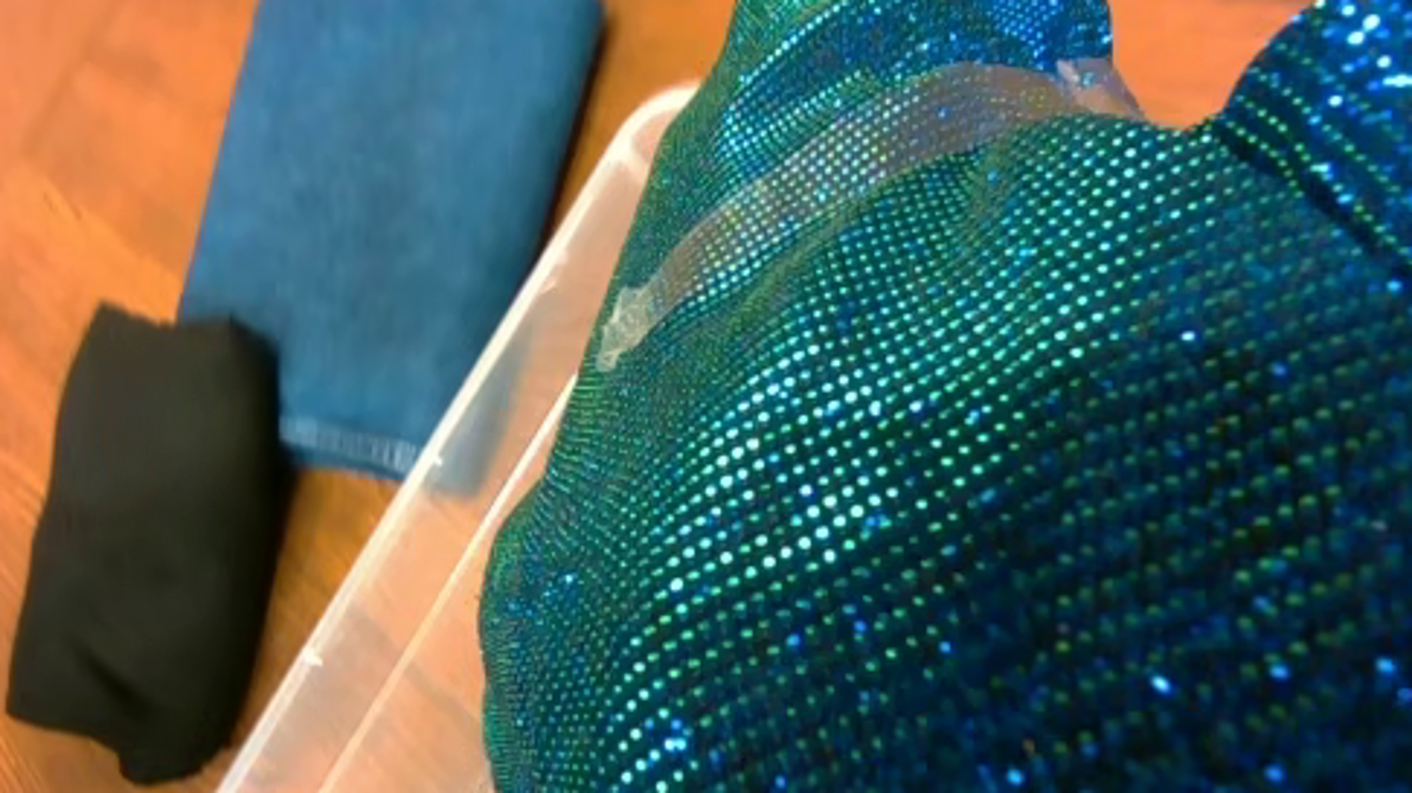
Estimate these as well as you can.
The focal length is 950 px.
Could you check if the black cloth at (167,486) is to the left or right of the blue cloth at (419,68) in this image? left
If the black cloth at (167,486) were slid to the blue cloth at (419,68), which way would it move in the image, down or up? up
